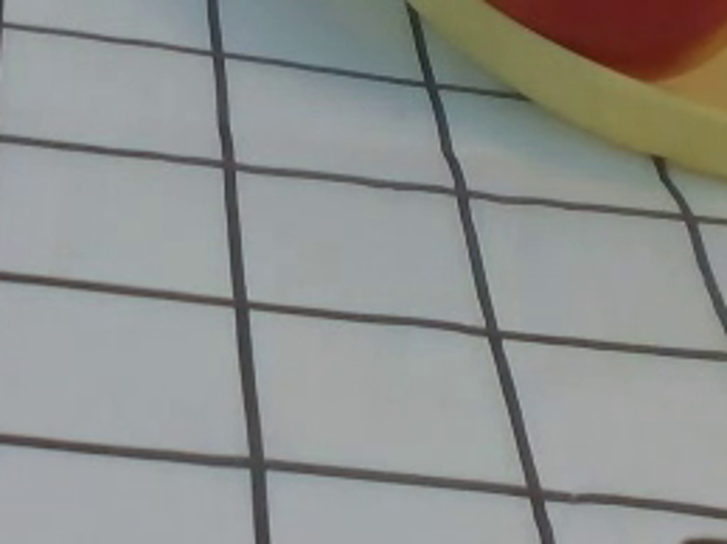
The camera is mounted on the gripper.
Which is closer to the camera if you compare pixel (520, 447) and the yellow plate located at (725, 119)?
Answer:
pixel (520, 447)
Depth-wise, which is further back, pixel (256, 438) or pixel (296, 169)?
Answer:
pixel (296, 169)
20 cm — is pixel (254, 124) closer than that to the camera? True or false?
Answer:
false
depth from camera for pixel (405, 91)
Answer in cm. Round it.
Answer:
37 cm
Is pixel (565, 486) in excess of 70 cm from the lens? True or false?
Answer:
false
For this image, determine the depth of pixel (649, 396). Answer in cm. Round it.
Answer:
31 cm
